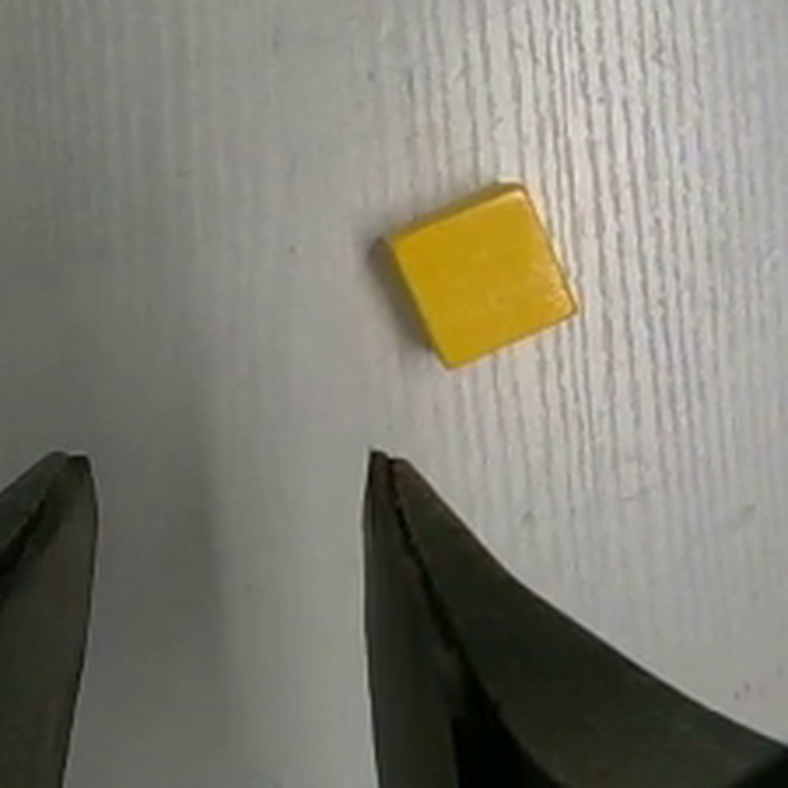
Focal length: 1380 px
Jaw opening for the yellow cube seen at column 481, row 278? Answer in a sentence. Width-wise, the yellow cube seen at column 481, row 278 comes in at 3 centimeters.
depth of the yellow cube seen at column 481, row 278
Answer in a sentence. Seen from the camera, the yellow cube seen at column 481, row 278 lies at a depth of 23 centimeters.
